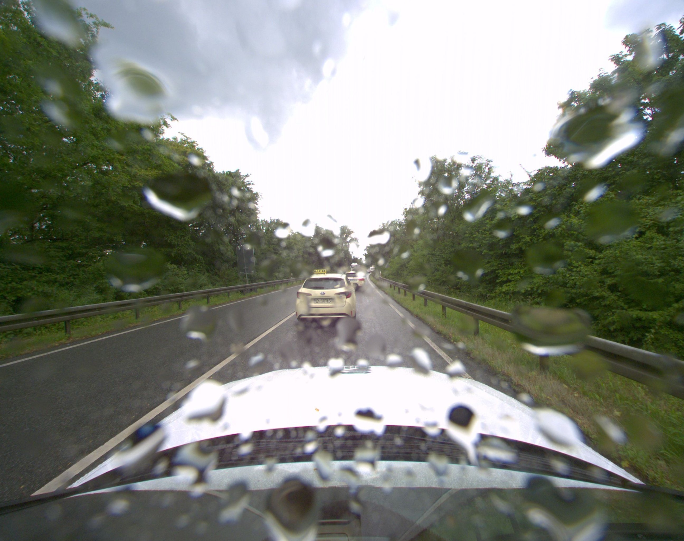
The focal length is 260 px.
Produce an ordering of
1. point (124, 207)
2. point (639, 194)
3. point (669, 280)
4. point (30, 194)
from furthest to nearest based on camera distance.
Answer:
point (124, 207), point (30, 194), point (639, 194), point (669, 280)

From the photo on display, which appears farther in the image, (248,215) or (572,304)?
(248,215)

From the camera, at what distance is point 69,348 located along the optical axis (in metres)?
5.34

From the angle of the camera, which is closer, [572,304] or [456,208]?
[572,304]

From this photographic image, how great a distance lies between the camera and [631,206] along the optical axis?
20.6 ft

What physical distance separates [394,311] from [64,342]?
893 cm

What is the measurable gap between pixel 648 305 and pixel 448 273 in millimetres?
11090

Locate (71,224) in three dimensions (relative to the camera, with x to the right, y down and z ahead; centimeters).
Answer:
(-1336, -212, 1241)

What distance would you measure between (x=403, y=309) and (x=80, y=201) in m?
17.5

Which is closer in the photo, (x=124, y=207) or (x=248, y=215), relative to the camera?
(x=124, y=207)

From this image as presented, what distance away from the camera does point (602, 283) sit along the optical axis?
618cm

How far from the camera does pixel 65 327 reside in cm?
769

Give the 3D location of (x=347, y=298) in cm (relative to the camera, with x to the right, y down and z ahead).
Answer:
(1, 79, 696)

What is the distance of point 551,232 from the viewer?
8.48 metres

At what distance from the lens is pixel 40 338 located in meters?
6.44

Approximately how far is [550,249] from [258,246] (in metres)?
23.8

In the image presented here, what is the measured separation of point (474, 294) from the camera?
11.3 m

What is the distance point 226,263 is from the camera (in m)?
20.4

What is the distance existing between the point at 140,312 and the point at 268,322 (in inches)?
254

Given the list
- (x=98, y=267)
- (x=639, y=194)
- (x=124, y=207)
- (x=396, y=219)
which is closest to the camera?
(x=639, y=194)

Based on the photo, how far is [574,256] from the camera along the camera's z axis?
6.39m

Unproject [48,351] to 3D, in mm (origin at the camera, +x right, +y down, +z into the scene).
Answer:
(-6108, 1669, 5235)

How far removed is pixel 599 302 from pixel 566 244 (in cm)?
156
